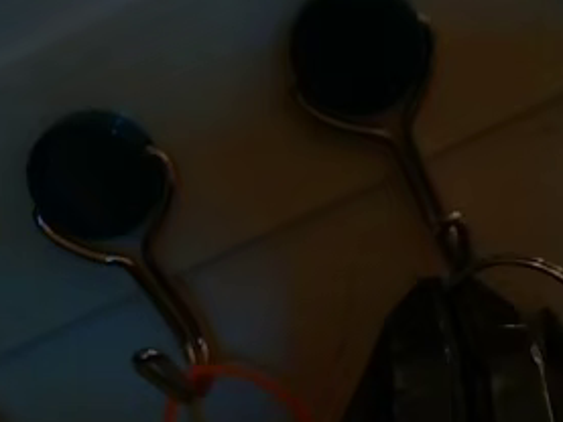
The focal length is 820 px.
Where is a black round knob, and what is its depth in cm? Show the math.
Location: (96, 183)
Endpoints: (65, 117), (123, 234)
Apparent size = sqrt((123 - 65)**2 + (234 - 117)**2) = 131 px
Physical size ~ 1.7 cm
Depth = focal length * physical size / apparent size = 820 * 1.7 / 131 = 10.6 cm
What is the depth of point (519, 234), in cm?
11.1
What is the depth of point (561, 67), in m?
0.111
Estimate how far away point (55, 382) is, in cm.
12.5
